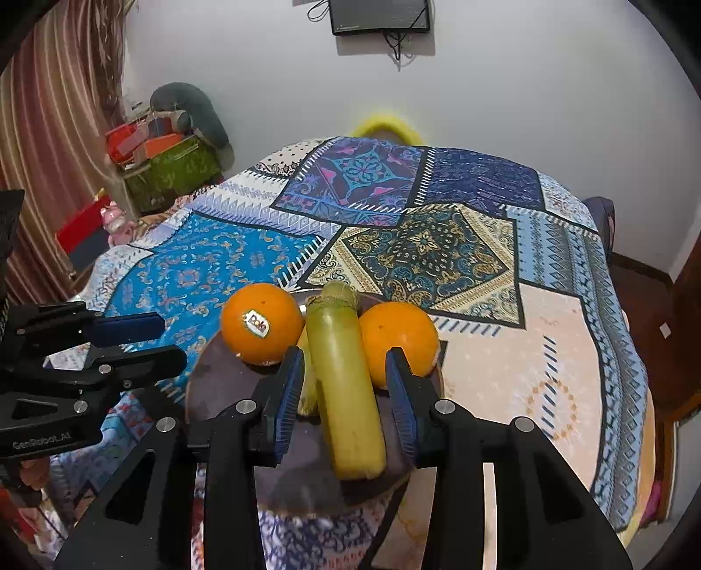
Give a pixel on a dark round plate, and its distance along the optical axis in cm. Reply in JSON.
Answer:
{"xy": [228, 381], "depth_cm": 20.2}

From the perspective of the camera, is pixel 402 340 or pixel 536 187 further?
pixel 536 187

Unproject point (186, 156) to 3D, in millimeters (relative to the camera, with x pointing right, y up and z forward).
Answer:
(-844, 727, 1161)

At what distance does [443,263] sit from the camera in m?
0.285

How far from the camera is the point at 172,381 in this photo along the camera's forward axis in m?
0.201

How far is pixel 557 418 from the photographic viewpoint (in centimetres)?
14.6

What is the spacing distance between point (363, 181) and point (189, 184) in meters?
1.242

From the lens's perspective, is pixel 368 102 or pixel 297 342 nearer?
pixel 297 342

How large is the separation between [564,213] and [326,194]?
0.382m

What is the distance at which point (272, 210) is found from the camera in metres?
0.393

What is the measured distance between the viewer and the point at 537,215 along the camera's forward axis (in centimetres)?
30.6

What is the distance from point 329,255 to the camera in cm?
32.8

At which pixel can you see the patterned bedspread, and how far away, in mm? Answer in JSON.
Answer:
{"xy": [438, 245], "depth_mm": 295}

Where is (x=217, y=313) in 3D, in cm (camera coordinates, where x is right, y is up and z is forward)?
(-12.4, -2.3, 24.9)

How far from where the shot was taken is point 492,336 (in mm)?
213

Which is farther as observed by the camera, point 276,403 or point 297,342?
point 297,342

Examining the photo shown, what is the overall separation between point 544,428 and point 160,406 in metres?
0.322

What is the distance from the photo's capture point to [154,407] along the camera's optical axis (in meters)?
0.187

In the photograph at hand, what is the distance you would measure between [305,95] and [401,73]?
1.499ft
